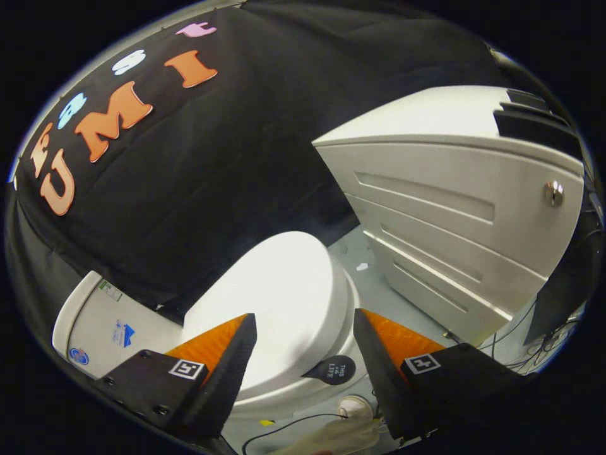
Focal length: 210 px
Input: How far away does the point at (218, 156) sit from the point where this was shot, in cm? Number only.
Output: 56.5
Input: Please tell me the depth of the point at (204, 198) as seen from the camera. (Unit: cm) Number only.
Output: 59.9
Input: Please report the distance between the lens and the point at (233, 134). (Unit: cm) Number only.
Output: 55.3
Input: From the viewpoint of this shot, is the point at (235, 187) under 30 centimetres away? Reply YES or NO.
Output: NO
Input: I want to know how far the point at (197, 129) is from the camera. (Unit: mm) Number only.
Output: 506
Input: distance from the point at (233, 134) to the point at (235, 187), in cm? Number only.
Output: 19.3
